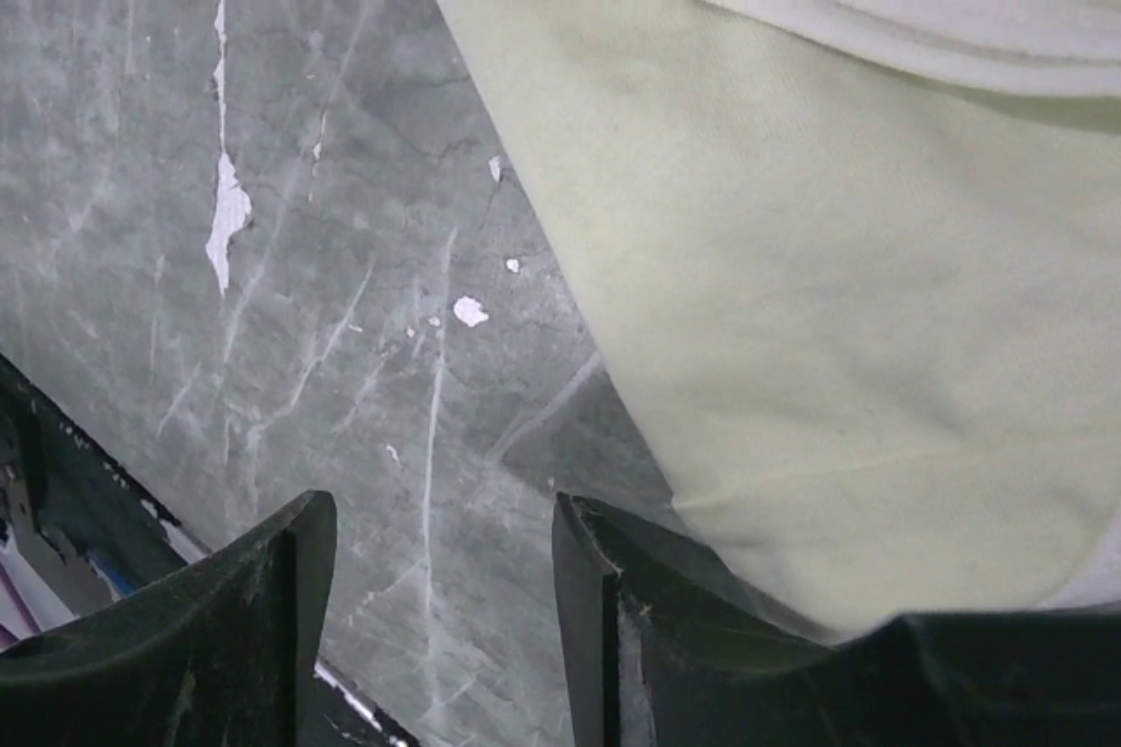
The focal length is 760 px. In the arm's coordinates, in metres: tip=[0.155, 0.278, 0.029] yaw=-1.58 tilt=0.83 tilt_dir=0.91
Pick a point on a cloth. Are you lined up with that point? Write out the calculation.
Cloth: pixel (879, 252)
Where the gripper would land if lowered vertically: (505, 477)
Error right in the image: about 0.067 m
Error up in the image: about 0.059 m
Image right, in the arm's axes = (cos(yaw), sin(yaw)) = (cos(-1.58), sin(-1.58)) = (-0.009, -1.000)
Image up, in the arm's axes = (-sin(yaw), cos(yaw)) = (1.000, -0.009)
Move = error right * image right + error up * image up = 0.067 * (-0.009, -1.000) + 0.059 * (1.000, -0.009) = (0.058, -0.068) m
Goal = tip + move = (0.155, 0.278) + (0.058, -0.068) = (0.213, 0.210) m
Distance to move = sqrt(0.058^2 + (-0.068)^2) = 0.089 m
Lined up (within 0.02 m)? 0.089 >= 0.02, so no
